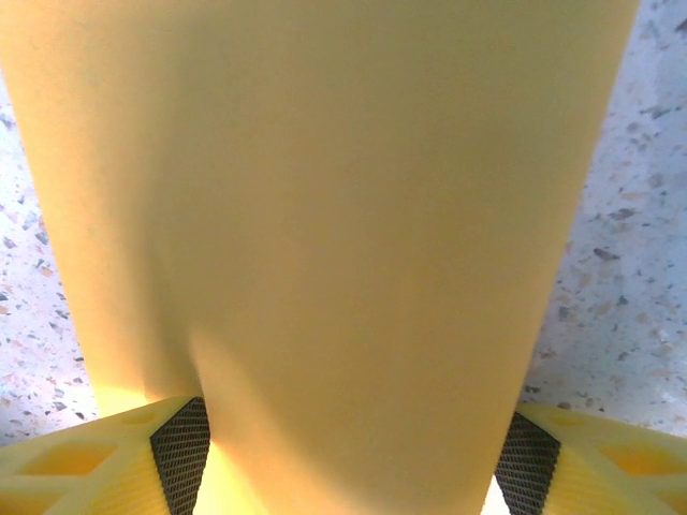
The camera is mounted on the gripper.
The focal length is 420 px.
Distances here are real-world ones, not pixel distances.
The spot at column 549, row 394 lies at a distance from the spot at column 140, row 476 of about 7.6 cm.
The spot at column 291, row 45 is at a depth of 6.5 cm.
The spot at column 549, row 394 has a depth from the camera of 8.4 cm.
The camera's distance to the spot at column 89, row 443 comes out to 7.0 cm.
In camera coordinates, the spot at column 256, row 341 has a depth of 8.9 cm.
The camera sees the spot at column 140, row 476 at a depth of 6.5 cm.
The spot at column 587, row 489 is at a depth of 5.9 cm.
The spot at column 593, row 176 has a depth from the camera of 6.6 cm.
